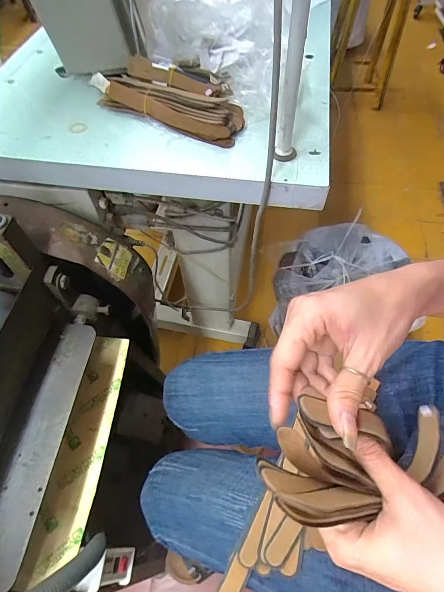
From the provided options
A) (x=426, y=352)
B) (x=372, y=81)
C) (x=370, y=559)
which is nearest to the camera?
(x=370, y=559)

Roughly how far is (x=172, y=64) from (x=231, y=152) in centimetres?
15.7

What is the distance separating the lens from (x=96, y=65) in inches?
19.46

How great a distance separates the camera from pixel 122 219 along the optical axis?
56.7 cm

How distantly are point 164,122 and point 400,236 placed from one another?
123.4 centimetres

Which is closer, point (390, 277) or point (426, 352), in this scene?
point (390, 277)

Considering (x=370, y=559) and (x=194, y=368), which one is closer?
(x=370, y=559)

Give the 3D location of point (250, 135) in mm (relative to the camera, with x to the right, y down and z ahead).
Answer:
(37, -211, 452)

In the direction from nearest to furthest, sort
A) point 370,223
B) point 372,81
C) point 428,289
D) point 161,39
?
1. point 428,289
2. point 161,39
3. point 370,223
4. point 372,81

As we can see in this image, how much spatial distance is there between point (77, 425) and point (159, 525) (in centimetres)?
18.3

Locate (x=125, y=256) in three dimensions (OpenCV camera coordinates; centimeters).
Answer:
(-14.3, -5.9, 51.0)

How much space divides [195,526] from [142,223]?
1.440ft

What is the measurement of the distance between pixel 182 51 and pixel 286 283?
601 mm

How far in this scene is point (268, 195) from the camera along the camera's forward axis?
412 millimetres

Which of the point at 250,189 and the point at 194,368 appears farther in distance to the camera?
the point at 194,368

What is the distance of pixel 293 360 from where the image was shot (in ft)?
0.739

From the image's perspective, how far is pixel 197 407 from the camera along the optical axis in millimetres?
455

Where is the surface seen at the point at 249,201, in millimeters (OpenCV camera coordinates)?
(35, -117, 425)

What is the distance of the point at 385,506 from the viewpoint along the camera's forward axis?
214 mm

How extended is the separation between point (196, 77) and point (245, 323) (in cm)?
66.5

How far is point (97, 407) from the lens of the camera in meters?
0.513

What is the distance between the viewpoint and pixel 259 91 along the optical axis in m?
0.449

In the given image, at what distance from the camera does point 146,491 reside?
0.432m
